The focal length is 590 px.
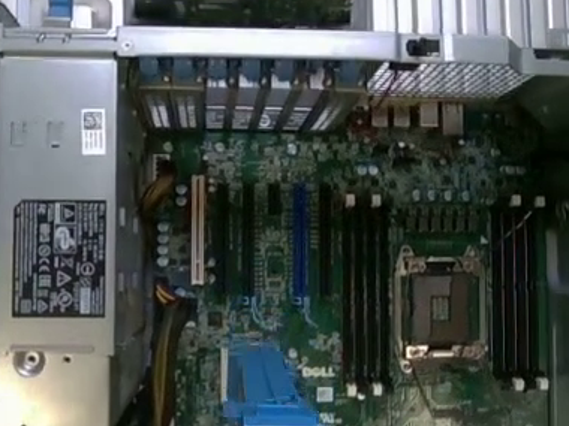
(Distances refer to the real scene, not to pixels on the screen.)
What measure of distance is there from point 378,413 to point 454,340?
8.6 cm

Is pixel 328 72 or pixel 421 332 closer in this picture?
pixel 328 72

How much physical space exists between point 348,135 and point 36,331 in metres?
0.293

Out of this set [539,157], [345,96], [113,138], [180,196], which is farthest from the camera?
[539,157]

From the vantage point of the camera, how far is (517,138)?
1.677 feet

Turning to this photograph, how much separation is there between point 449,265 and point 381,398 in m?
0.122

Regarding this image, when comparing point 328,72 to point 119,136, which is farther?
point 328,72

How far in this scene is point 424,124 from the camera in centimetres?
47.9

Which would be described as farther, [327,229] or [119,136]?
[327,229]

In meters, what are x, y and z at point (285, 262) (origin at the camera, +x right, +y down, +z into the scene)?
(0.000, 0.040, 0.475)

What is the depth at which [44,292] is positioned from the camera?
0.307 meters

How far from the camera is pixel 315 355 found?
0.469 meters

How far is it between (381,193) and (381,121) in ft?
0.188

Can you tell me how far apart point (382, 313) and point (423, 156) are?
0.437 ft

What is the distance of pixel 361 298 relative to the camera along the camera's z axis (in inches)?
18.85

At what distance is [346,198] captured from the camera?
1.551ft

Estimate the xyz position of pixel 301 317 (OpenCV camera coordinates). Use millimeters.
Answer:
(13, 84, 471)

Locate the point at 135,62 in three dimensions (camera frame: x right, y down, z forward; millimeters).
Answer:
(-89, -90, 351)

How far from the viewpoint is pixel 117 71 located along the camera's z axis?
12.84 inches

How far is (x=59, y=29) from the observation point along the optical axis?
0.322m

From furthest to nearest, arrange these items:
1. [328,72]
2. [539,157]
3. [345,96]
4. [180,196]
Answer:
1. [539,157]
2. [180,196]
3. [345,96]
4. [328,72]

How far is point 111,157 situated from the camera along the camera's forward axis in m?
0.320

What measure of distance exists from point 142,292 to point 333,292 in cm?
15.4
